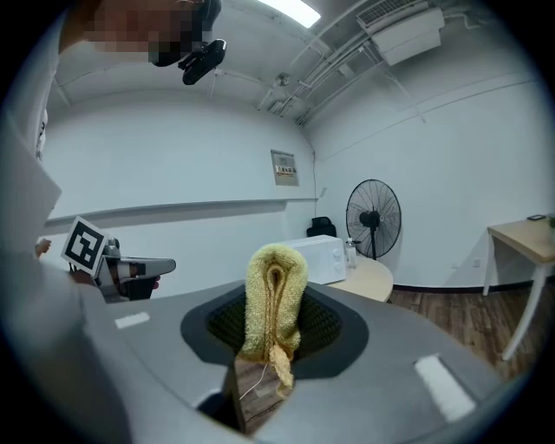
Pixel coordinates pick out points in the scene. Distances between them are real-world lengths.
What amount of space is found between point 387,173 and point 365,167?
1.019 ft

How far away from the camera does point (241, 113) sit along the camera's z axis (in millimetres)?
1606

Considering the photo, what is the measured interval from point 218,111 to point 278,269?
2.176 m

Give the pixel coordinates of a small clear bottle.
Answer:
[349,251]

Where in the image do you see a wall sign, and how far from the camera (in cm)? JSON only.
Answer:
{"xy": [284, 166], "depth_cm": 192.8}

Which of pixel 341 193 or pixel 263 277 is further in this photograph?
pixel 341 193

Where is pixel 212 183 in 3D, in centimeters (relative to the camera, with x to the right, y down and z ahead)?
(-71.2, -39.1, 133.4)

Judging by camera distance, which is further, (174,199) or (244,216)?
(244,216)

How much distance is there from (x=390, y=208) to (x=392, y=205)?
0.126 ft

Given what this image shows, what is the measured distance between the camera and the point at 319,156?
2.149m

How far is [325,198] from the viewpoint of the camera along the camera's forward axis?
2.168 metres

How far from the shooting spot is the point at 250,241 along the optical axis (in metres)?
1.652

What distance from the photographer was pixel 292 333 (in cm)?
7.6

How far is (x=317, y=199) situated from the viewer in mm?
2193

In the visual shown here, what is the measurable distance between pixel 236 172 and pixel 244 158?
0.234 meters

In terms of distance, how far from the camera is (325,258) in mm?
702

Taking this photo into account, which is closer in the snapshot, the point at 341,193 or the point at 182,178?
the point at 182,178

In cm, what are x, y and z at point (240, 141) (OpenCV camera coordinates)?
(-47.8, -101.9, 155.8)

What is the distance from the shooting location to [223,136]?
1441 millimetres
